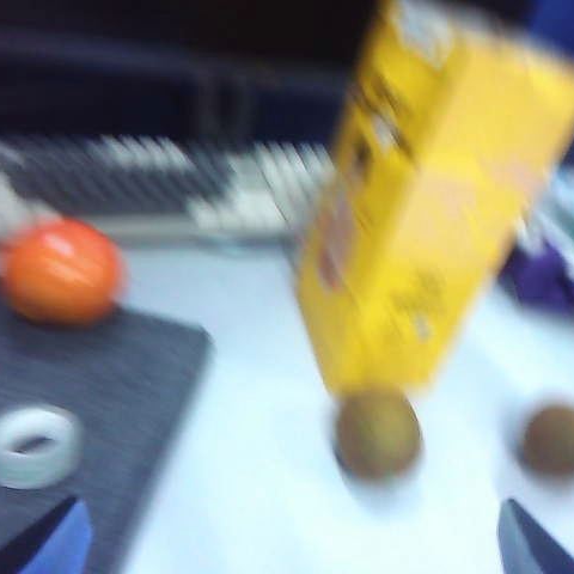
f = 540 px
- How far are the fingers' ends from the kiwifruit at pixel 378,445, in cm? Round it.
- around 27 centimeters
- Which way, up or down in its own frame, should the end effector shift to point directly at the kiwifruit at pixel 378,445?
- down
